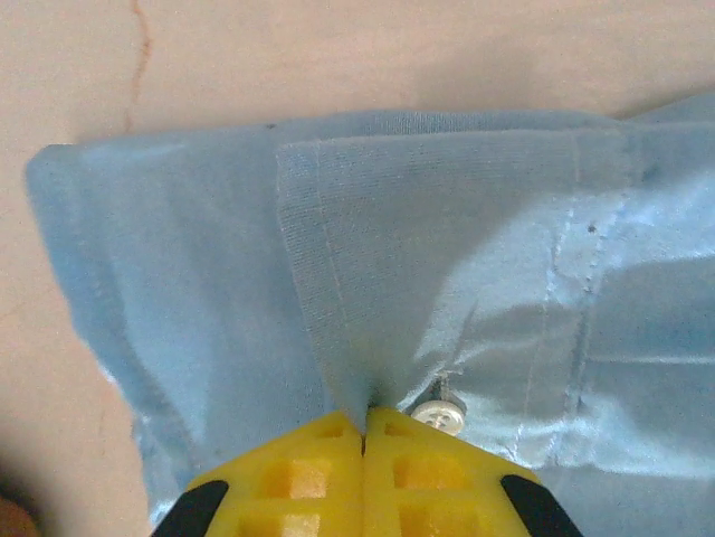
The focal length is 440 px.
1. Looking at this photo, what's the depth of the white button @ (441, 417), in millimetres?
110 mm.
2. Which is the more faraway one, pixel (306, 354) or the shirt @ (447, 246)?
Pixel (306, 354).
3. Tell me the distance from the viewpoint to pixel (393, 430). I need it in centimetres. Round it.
8 cm.
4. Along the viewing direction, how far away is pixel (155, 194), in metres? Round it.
0.12 m.
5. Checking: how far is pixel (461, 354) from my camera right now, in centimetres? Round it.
11 cm.
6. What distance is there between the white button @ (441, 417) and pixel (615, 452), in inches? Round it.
2 in.
